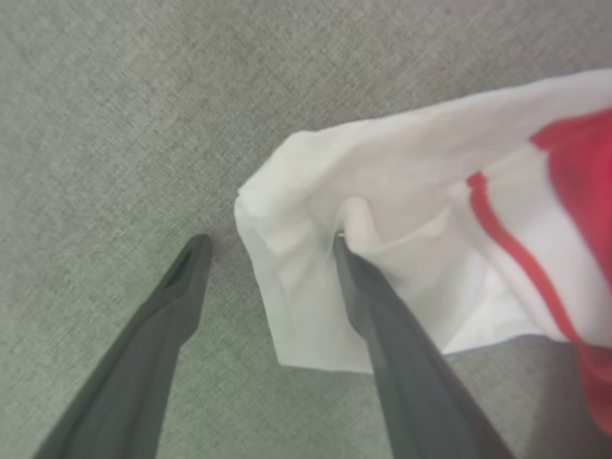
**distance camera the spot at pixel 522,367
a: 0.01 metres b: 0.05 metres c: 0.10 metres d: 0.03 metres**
c

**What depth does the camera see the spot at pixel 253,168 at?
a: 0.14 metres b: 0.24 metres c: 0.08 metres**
c

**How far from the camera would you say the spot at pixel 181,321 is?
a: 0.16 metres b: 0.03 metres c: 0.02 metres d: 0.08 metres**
d

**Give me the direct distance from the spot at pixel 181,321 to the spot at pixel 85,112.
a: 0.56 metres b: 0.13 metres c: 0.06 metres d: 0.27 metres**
c

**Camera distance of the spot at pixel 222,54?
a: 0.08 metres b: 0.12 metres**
a

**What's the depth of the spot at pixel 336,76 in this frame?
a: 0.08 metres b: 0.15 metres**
a

